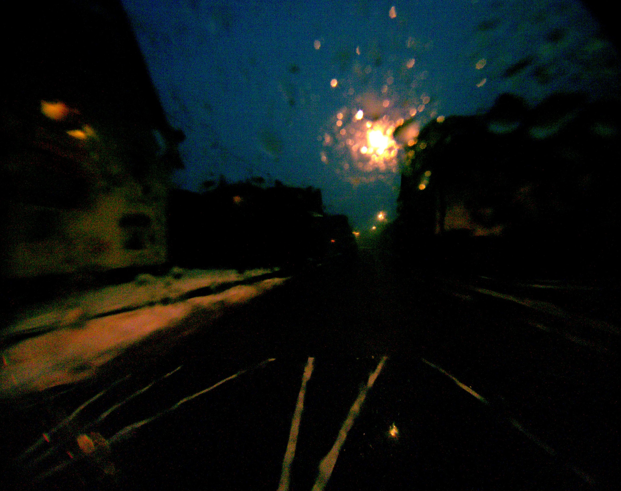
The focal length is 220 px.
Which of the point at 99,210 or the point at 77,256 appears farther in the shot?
the point at 99,210

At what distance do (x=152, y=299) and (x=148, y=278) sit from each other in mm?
4182

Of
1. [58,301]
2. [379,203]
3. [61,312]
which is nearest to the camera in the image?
[379,203]

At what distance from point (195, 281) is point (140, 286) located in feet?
5.70

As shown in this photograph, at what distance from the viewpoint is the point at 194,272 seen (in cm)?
1237

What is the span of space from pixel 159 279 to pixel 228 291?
14.6ft

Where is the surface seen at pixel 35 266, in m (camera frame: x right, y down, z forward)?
(-6.56, 0.44, 5.17)

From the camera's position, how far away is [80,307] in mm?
5057

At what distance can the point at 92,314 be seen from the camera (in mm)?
4631

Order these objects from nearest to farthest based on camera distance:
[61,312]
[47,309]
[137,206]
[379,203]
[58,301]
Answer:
1. [379,203]
2. [61,312]
3. [47,309]
4. [58,301]
5. [137,206]

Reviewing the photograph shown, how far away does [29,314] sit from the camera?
15.8 feet

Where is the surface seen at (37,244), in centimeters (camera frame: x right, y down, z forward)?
(-654, -8, 521)

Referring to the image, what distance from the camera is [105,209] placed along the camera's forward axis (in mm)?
7047

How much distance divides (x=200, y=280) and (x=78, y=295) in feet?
10.8

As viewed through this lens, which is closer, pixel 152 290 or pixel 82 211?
pixel 82 211

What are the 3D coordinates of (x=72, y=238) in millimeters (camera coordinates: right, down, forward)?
(-6600, -265, 6023)

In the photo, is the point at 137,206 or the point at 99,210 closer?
the point at 99,210

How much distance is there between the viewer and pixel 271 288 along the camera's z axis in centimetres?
859

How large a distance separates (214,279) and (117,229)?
146 inches

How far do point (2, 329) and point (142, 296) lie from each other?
228 centimetres

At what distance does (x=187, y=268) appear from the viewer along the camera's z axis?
13.7 m

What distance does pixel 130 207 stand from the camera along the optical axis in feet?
26.6

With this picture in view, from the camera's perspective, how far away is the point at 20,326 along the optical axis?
4.11m
